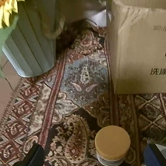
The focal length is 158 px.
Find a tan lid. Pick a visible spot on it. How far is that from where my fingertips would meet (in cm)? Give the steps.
Where the fingertips would meet: pixel (94, 146), depth ≈ 13.1 cm
Tan lid: pixel (112, 145), depth ≈ 16.9 cm
Ahead = object depth - fingertip depth = 16.9 - 13.1 = 3.8 cm
Right of the fingertips ≈ 2.0 cm
Down from the fingertips ≈ 1.0 cm
Distance = sqrt(ahead^2 + right^2 + down^2) = sqrt(3.8^2 + 2.0^2 + 1.0^2) = 4.4 cm
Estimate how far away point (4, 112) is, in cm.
25.4
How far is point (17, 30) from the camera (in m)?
0.21
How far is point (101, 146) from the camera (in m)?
0.17
